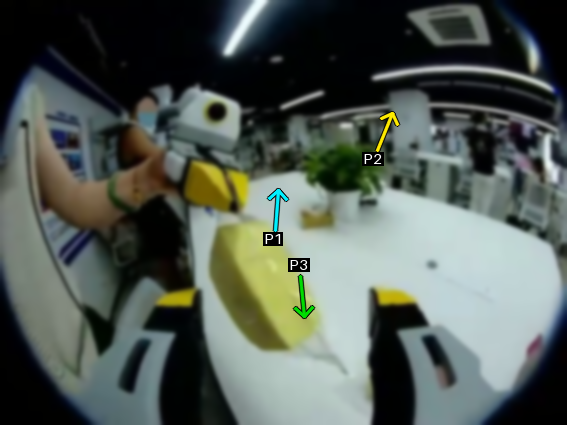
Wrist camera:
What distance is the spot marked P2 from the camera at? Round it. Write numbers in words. four hundred seven centimetres
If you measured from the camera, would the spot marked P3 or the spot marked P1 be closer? the spot marked P3
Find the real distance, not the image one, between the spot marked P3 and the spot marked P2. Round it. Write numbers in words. five hundred sixty-seven centimetres
